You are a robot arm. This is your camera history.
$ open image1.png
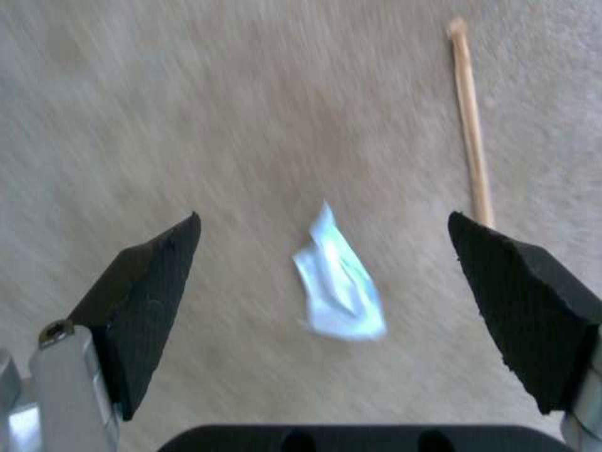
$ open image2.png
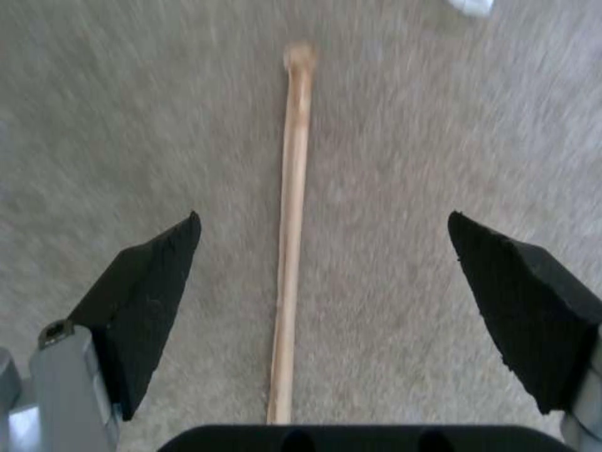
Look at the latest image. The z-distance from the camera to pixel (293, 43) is 231 millimetres.
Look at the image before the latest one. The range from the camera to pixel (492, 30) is 340 millimetres.
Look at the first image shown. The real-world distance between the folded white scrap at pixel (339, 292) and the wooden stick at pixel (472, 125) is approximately 201 millimetres.
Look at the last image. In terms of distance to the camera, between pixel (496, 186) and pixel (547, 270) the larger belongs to pixel (496, 186).
